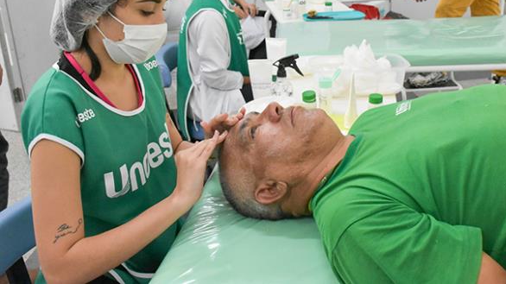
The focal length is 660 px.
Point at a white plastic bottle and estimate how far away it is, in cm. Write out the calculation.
Position in the image: (325, 94)
Edges: (324, 78), (326, 113)
Apparent size = √((326 - 324)² + (113 - 78)²) = 35 px
Physical size ≈ 10.4 cm
Depth = focal length · physical size / apparent size = 660 · 10.4 / 35 = 196.1 cm
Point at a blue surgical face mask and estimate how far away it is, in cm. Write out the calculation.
Position in the image: (135, 42)
Edges: (106, 49), (167, 34)
Apparent size = √((167 - 106)² + (49 - 34)²) = 63 px
Physical size ≈ 14.4 cm
Depth = focal length · physical size / apparent size = 660 · 14.4 / 63 = 150.9 cm
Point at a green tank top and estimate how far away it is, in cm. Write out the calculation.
Position in the image: (184, 56)
Edges: (180, 129), (222, 3)
Apparent size = √((222 - 180)² + (129 - 3)²) = 133 px
Physical size ≈ 48.5 cm
Depth = focal length · physical size / apparent size = 660 · 48.5 / 133 = 240.7 cm
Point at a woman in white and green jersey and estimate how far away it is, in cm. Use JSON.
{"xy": [211, 35], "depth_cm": 230.6}
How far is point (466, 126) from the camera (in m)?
1.476
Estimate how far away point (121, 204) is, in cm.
157.0
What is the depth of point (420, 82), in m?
3.145
